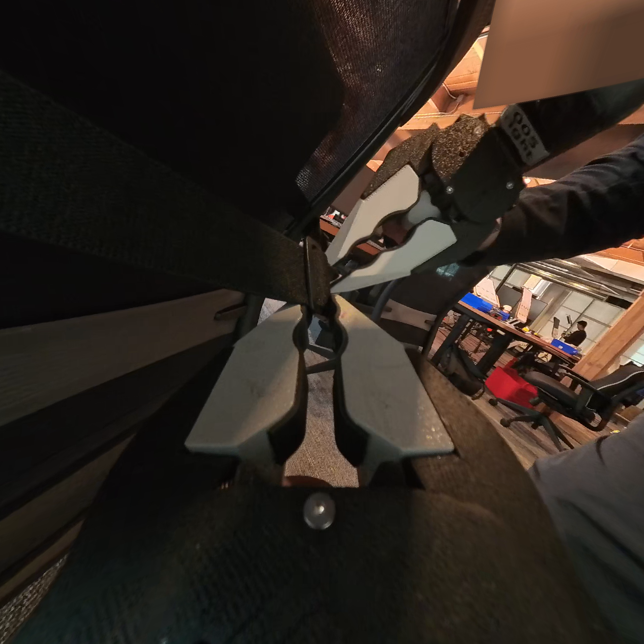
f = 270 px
distance from camera to the thin slider buckle at (308, 275) (millimeters): 127
measured distance the dark webbing strap at (209, 240) to the red box at (508, 383) (millimeters): 3417
extra depth of the red box at (508, 383) over the spot at (30, 496) (millimeters): 2569
more remote of the distant person at (577, 334) and the spot at (417, 399): distant person at (577, 334)
true distance the distant person at (577, 334) to the thin slider buckle at (308, 275) (millimeters): 5916
the spot at (595, 507) depth value (millimeters): 285
sensor-to-dark webbing strap at (209, 240) distance (millimeters): 83
the spot at (68, 76) camera depth (millimeters): 124
